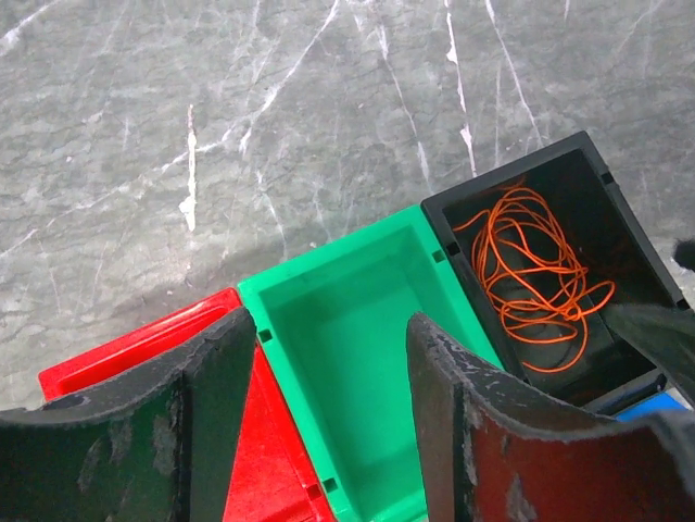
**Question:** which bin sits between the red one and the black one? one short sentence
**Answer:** The green bin is between the red bin and the black bin.

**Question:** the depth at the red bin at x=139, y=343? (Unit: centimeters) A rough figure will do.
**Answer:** ~26 centimeters

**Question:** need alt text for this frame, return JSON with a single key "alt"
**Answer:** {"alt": "Wrist camera view of colored plastic bins on a gray marbled surface, with dark gripper fingers in the foreground"}

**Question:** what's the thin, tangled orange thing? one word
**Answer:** Cord

